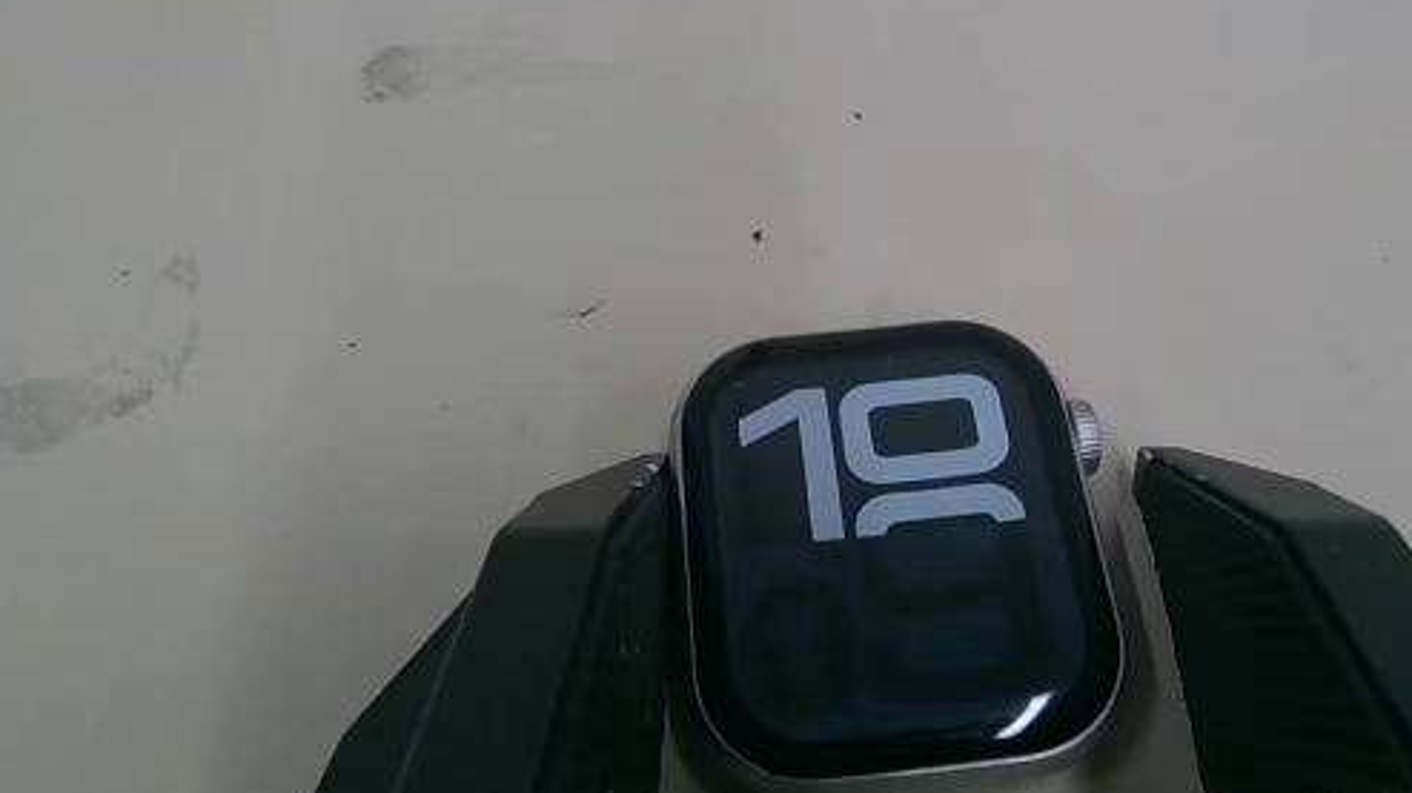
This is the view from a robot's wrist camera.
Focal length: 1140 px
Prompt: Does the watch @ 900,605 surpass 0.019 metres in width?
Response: yes

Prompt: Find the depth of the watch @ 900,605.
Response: about 3.5 inches

